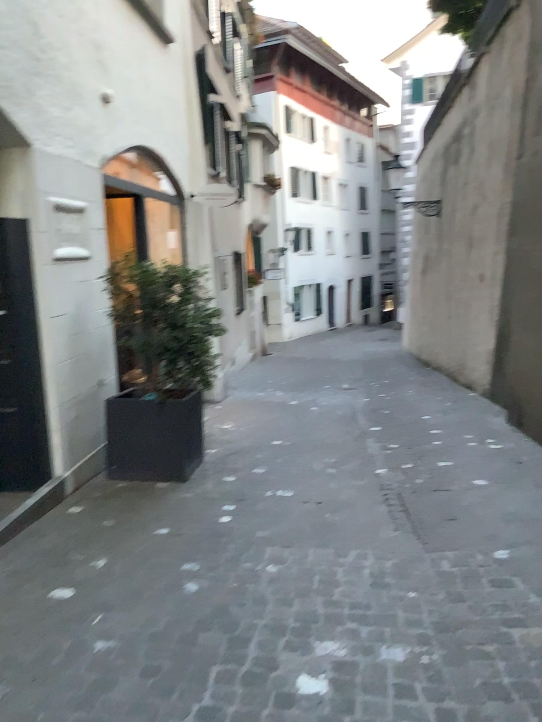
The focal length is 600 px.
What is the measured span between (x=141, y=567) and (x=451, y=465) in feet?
8.54

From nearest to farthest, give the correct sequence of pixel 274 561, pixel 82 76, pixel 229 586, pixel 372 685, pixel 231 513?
pixel 372 685
pixel 229 586
pixel 274 561
pixel 231 513
pixel 82 76

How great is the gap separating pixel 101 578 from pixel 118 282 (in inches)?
91.3

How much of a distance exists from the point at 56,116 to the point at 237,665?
349 centimetres

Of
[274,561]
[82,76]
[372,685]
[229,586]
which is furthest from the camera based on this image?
[82,76]

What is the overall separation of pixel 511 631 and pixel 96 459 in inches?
123

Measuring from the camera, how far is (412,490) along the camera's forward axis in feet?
13.4

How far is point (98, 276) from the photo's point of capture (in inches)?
183

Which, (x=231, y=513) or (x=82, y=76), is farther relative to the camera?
(x=82, y=76)

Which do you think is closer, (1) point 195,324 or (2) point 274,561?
(2) point 274,561

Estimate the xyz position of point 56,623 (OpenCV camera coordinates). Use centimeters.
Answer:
(-88, 111, 245)

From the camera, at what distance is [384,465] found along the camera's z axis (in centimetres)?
468

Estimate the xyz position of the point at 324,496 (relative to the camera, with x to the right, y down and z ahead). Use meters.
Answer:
(0.37, 0.97, 4.05)

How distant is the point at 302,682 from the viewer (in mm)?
2082

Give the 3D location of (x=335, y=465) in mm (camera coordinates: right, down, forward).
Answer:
(521, 886, 4719)

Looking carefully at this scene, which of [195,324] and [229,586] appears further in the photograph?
[195,324]

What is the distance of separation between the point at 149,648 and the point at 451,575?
1.46m

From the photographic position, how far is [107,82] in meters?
4.80

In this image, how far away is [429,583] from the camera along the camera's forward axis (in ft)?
9.20

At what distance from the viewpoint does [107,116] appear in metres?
4.80

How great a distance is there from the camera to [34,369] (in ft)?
12.3

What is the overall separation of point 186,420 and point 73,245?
1.50 metres

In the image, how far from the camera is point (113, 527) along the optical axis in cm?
351
